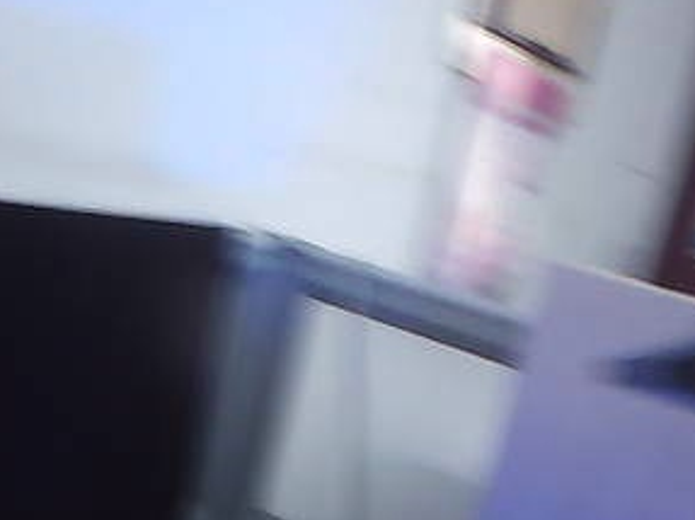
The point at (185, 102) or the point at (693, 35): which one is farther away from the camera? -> point at (693, 35)
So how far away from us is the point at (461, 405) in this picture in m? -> 0.996
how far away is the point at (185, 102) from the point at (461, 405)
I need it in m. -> 0.368
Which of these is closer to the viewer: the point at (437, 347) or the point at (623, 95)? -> point at (437, 347)
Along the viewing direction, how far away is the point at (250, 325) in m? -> 1.084
